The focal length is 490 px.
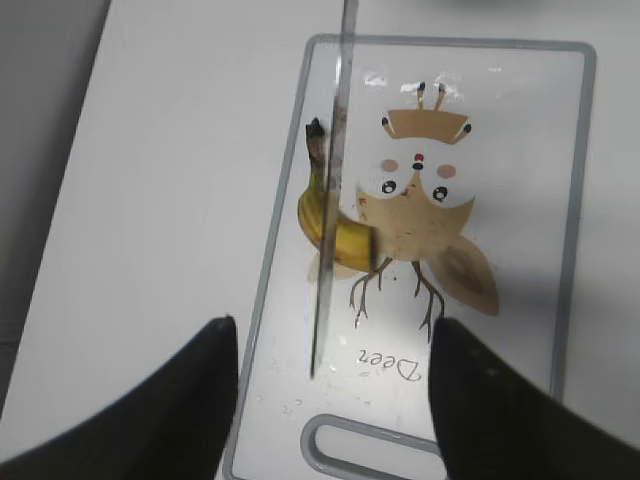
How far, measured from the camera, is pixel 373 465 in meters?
0.350

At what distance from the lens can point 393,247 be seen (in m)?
0.366

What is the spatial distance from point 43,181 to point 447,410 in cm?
47.3

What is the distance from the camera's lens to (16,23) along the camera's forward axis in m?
0.406

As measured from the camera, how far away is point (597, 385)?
327 mm

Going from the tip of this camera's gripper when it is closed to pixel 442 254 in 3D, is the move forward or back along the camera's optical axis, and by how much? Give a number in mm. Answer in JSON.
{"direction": "forward", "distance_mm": 237}

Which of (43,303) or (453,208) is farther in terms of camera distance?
(43,303)

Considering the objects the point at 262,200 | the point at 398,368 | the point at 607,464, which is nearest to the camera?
the point at 607,464

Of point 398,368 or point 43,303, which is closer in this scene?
point 398,368

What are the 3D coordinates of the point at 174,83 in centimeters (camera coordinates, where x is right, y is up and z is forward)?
(-13.2, 12.6, 43.9)

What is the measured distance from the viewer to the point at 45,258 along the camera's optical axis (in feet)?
1.462

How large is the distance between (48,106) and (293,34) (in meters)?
0.236

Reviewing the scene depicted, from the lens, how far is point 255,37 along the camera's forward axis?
0.426 m

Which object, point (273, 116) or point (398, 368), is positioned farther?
point (273, 116)

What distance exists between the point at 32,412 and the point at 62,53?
32.2 cm

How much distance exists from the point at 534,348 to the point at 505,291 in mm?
41

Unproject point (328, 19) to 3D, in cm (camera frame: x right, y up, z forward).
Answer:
(0.4, 17.2, 41.2)

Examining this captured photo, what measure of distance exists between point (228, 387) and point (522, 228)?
0.950 ft

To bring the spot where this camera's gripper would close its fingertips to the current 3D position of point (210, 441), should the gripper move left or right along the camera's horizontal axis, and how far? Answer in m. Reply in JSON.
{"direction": "left", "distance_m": 0.025}

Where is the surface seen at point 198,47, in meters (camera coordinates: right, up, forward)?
(-0.111, 0.158, 0.438)

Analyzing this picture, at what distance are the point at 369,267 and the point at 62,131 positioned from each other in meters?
0.332

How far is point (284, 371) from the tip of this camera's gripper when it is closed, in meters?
0.266

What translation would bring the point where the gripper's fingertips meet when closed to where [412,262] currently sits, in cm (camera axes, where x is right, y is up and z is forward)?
(6.3, 0.5, 24.1)

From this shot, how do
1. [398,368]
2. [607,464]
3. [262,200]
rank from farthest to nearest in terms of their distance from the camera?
1. [262,200]
2. [398,368]
3. [607,464]

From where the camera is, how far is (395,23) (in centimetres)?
39.7

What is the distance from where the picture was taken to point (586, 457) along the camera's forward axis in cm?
6.5

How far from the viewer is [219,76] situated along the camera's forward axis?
42.9 cm
